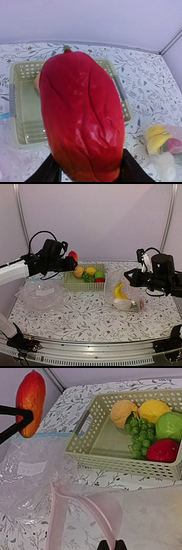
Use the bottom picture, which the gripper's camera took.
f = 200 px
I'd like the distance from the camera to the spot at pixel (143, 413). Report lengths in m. 0.475 metres
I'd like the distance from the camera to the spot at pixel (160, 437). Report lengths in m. 0.417 metres
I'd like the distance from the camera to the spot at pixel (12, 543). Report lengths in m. 0.538 metres
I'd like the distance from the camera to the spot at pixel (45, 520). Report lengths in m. 0.525 metres
